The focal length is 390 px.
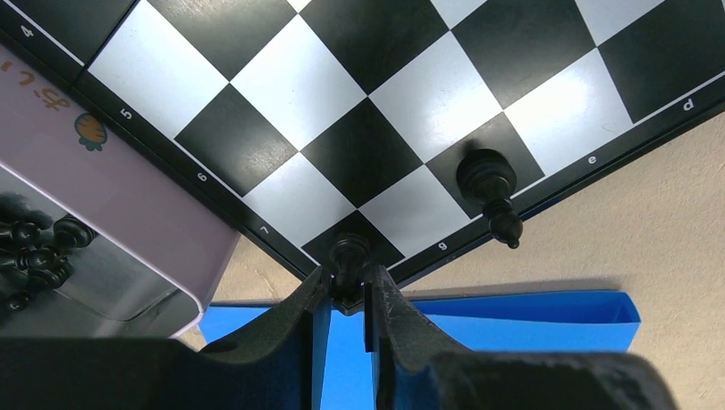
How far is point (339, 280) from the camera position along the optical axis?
137 millimetres

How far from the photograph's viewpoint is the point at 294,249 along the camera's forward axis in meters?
0.163

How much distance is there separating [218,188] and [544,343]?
16.9cm

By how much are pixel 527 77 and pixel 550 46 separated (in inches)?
0.41

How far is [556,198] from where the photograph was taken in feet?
0.468

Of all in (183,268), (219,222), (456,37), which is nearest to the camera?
(456,37)

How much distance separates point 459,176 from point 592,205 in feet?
0.231

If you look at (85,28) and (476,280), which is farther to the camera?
(476,280)

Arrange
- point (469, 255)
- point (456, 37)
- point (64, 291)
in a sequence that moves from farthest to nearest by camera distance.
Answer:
point (64, 291) > point (469, 255) > point (456, 37)

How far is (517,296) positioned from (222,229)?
0.145 meters

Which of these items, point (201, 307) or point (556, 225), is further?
point (556, 225)

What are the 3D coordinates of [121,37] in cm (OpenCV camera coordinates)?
(-7.3, -5.1, 11.8)

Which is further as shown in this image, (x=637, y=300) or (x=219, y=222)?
(x=637, y=300)

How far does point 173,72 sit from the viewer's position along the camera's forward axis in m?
0.123

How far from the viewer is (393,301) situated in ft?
0.336

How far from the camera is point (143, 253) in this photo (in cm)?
12.4

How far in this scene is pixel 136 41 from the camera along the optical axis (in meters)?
0.118

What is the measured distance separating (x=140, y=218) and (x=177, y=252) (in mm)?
16

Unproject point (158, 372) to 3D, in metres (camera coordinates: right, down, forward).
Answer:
(-0.017, 0.014, 0.033)

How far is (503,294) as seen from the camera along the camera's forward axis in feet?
0.641

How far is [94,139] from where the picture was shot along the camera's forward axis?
13.1 cm

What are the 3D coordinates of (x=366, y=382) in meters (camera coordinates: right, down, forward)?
(0.003, 0.106, 0.228)

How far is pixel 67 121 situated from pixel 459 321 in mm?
177
